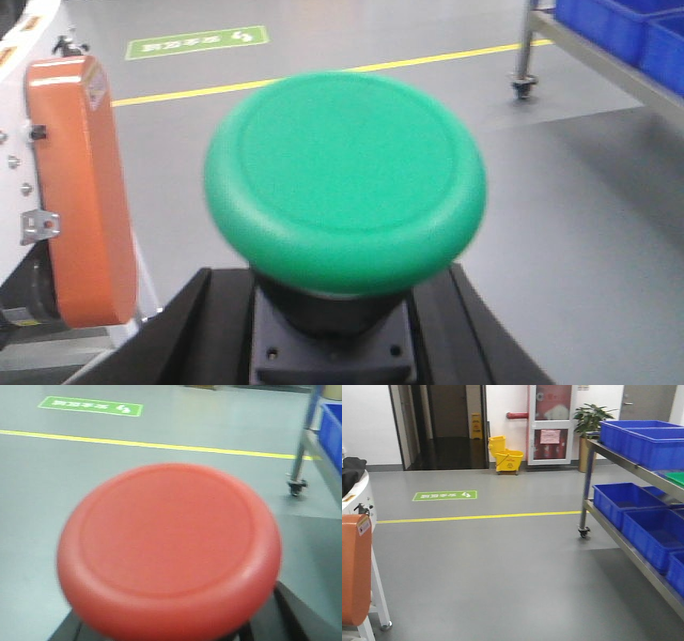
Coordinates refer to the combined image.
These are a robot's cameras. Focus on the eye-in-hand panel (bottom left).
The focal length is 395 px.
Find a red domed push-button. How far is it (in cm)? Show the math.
Pixel: (168, 555)
Opposite edges: (57, 566), (281, 545)
Size in the image = sqrt((281 - 57)^2 + (566 - 545)^2) = 225 px
Physical size: about 4.3 cm
Distance from the camera = focal length * physical size / size in the image = 395 * 4.3 / 225 = 7.5 cm
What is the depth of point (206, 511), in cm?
8.1
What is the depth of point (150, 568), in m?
0.071
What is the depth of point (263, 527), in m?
0.077
